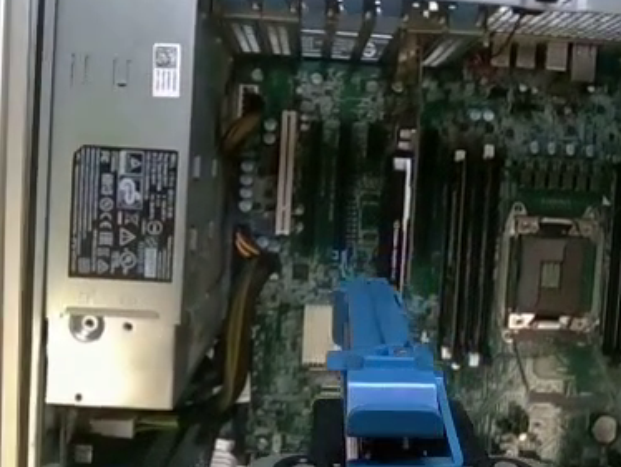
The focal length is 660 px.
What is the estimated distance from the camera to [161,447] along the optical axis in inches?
16.02

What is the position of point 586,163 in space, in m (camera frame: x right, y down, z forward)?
(0.203, -0.051, 0.470)

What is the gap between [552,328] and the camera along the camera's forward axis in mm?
473

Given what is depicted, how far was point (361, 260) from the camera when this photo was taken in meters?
0.47

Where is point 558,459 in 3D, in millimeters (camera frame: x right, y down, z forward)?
(188, 171, 488)

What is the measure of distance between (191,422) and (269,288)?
110mm

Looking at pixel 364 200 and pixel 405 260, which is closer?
pixel 405 260

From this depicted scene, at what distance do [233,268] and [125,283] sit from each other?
0.13 m

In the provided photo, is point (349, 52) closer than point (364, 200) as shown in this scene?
Yes

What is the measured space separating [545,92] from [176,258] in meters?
0.30

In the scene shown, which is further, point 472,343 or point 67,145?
point 472,343

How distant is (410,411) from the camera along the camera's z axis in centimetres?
12.1

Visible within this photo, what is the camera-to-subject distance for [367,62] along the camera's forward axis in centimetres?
46.3

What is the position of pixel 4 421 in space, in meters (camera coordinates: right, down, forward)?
(-0.232, 0.142, 0.506)

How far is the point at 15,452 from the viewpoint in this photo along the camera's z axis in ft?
1.67

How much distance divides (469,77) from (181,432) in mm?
312

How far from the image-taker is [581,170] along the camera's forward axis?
47.0 cm

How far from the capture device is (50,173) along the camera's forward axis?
32.0 cm

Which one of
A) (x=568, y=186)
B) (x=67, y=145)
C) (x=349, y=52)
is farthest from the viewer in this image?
(x=568, y=186)

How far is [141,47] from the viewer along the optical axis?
1.034 ft

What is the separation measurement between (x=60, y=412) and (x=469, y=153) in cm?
30.8

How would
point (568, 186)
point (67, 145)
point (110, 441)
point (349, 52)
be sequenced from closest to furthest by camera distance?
point (67, 145) < point (110, 441) < point (349, 52) < point (568, 186)

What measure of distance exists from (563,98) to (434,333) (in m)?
0.20
